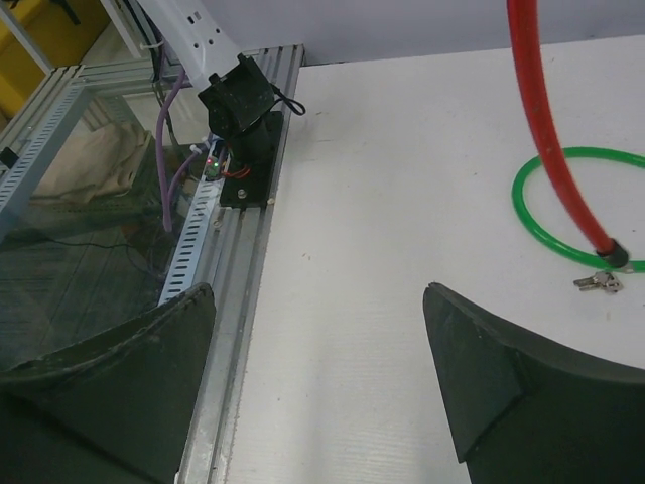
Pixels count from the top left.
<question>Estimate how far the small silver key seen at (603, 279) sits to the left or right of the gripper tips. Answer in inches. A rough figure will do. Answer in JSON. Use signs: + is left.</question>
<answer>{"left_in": -12}</answer>
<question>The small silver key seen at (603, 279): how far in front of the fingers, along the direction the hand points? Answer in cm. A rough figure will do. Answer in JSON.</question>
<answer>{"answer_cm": 15}</answer>
